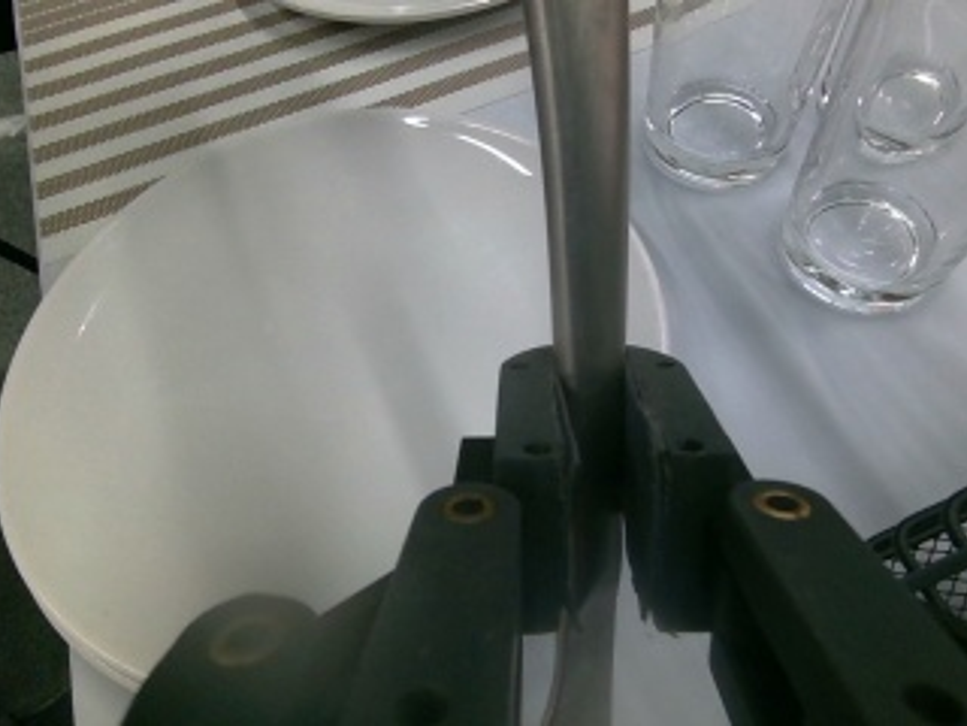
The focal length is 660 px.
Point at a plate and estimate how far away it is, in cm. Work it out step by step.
Location: (276, 331)
Opposite edges: (67, 638), (446, 120)
Span in pixels = sqrt((446 - 67)^2 + (638 - 120)^2) = 642 px
Physical span: about 19.7 cm
Distance = focal length * physical span / span in pixels = 660 * 19.7 / 642 = 20.3 cm
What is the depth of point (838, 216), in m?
0.198
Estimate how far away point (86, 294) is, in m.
0.217
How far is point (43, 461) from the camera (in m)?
0.189
